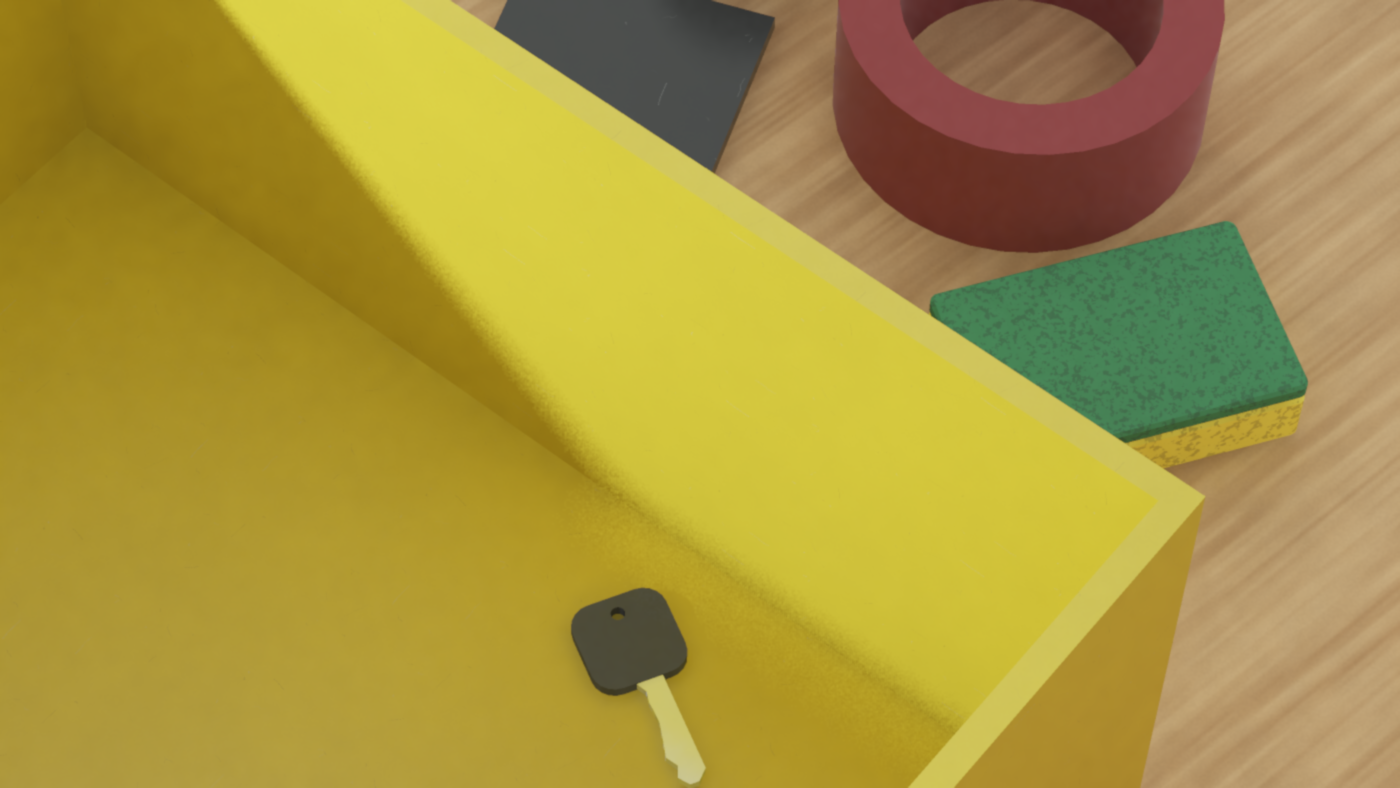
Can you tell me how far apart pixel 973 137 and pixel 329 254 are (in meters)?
0.184

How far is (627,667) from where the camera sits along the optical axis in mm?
1055

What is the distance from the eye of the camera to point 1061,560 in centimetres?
94.4

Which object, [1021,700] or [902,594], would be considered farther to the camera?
[902,594]

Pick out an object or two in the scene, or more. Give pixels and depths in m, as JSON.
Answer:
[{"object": "key", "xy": [640, 664], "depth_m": 1.056}]

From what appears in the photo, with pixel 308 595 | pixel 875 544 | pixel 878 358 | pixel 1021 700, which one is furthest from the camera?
pixel 308 595

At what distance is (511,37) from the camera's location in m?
1.173

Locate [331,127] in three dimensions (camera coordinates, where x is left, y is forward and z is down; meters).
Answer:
(0.098, 1.047, -0.071)

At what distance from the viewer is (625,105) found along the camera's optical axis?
1160 millimetres

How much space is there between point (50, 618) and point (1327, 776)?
0.347 meters

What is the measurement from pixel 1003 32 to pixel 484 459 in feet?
0.710

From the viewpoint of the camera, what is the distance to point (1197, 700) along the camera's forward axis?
3.474 feet

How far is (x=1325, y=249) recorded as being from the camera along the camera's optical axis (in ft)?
3.740

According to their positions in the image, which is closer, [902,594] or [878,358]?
[878,358]

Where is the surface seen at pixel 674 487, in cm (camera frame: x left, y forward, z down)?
(0.7, 105.9, 2.5)

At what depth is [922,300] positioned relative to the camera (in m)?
1.129

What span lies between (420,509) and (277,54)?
0.135 meters

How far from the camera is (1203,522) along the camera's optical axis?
1.089 metres
